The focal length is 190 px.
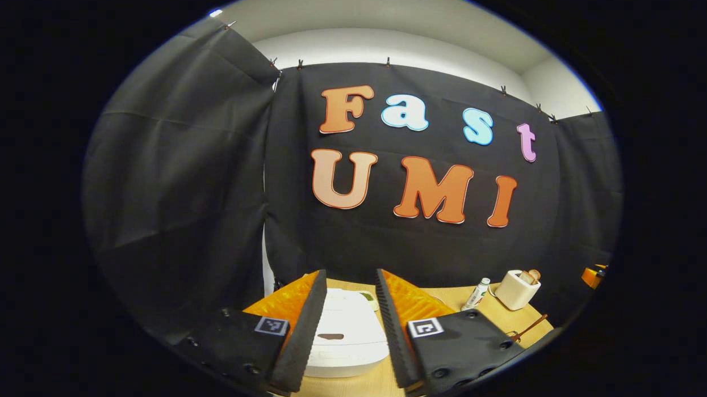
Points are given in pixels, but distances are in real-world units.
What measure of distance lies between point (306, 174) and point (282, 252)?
0.519 metres

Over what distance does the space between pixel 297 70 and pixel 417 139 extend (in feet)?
2.570

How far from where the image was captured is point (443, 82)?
66.5 centimetres

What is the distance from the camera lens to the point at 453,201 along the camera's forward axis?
72.9 cm

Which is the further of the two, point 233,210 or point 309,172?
point 309,172

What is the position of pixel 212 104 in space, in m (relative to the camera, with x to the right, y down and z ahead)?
(-0.516, -0.391, 0.426)

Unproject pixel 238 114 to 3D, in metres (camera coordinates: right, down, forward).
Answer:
(-0.489, -0.409, 0.584)

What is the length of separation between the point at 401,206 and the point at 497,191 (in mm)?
503

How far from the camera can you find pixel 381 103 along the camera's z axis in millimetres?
728

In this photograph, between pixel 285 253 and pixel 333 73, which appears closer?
pixel 333 73

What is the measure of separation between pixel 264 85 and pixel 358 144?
2.023 feet

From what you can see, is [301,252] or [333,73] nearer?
[333,73]

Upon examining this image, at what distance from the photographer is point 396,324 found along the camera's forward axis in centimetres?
6.1

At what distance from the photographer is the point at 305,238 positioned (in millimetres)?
917

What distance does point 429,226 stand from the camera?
30.02 inches

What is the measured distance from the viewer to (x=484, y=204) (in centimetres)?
69.7

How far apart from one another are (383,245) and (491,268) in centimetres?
64.5

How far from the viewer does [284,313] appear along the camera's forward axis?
0.247ft

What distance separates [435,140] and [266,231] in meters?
1.016

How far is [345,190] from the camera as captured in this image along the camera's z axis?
819 millimetres

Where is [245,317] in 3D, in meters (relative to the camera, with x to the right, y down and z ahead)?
(-0.050, 0.063, 0.056)
